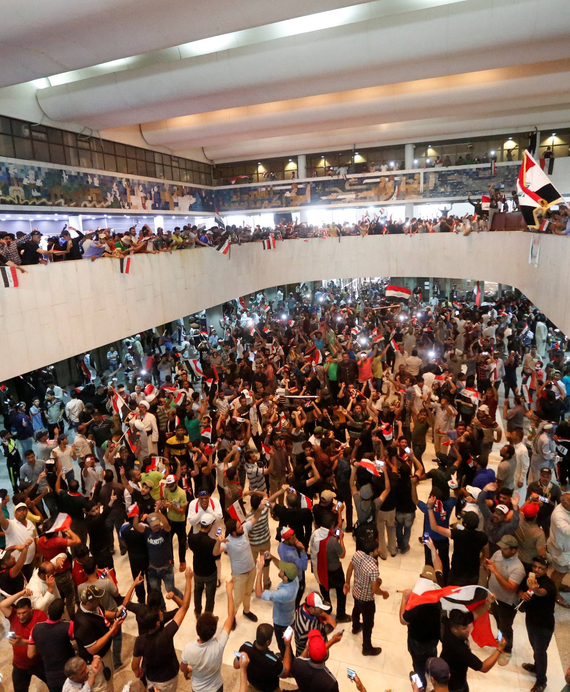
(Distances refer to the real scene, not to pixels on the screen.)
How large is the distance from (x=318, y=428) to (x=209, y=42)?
477 inches

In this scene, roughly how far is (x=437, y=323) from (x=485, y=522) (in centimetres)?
1086

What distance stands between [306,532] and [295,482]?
2.21 feet

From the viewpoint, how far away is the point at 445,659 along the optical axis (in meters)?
3.71

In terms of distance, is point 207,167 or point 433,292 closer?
point 433,292

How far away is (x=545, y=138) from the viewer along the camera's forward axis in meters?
25.2

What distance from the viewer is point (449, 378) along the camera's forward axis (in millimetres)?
9094

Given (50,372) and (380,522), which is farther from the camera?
(50,372)

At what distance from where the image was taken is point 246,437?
7605 millimetres

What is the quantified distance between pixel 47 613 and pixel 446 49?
13971 mm

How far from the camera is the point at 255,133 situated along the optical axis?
74.4 ft

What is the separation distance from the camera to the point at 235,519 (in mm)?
4988

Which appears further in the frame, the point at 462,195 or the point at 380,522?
the point at 462,195

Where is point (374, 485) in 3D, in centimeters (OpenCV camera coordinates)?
(114, 178, 599)

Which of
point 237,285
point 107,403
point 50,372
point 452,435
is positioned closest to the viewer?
point 452,435

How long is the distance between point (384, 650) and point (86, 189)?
63.8 ft

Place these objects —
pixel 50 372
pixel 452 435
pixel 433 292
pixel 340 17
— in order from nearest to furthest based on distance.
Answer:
pixel 452 435, pixel 340 17, pixel 50 372, pixel 433 292

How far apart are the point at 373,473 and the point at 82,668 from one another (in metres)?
3.67

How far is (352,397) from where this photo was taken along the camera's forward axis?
8.91 metres

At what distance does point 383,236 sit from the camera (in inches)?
799

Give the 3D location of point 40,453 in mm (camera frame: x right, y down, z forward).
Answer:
(-4126, 1813, 7930)

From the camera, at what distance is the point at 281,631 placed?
15.1ft

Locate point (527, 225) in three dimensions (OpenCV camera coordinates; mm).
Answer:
(5946, -2960, 11484)
